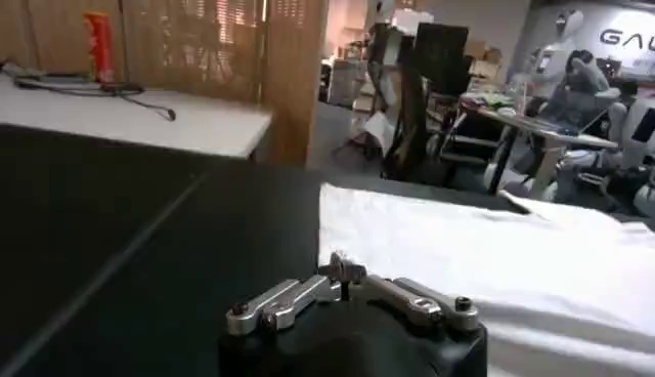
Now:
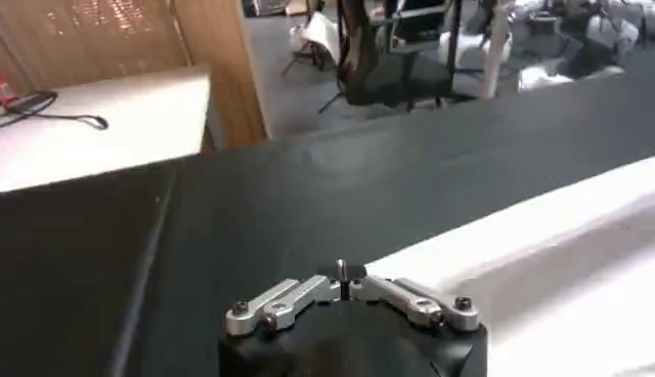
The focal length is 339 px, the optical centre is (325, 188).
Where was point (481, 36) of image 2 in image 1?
[526, 175]
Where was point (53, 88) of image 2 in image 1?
[143, 85]
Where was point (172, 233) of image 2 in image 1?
[195, 201]
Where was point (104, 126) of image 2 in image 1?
[172, 119]
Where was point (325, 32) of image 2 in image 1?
[383, 130]
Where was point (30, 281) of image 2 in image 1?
[59, 193]
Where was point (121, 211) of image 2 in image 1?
[158, 174]
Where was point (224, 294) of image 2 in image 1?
[221, 257]
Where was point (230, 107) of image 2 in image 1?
[280, 149]
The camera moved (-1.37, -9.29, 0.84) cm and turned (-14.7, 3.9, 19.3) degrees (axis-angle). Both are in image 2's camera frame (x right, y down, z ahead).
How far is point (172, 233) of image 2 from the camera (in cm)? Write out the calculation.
In image 1: (195, 201)
Lens distortion: small
With the camera's turn undone = (195, 201) rotated by (14.7, -3.9, -19.3) degrees = (164, 162)
Disparity in y = 162 - 233 = -71 px
Pixels from centre = 162 - 188 = -26 px
Depth = (focal length × move down - pixels from centre × move ahead) / disparity = (339 × (-9.29) - (-26) × 0.84) / (-71) = (-3149.31 - (-21.84)) / (-71) = -3127.47 / (-71) = 44.0 cm
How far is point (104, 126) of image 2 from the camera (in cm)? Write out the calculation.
In image 1: (172, 119)
Lens distortion: small
With the camera's turn undone = (172, 119) rotated by (14.7, -3.9, -19.3) degrees = (100, 86)
Disparity in y = 86 - 126 = -40 px
Pixels from centre = 86 - 188 = -102 px
Depth = (focal length × move down - pixels from centre × move ahead) / disparity = (339 × (-9.29) - (-102) × 0.84) / (-40) = (-3149.31 - (-85.68)) / (-40) = -3063.63 / (-40) = 76.6 cm
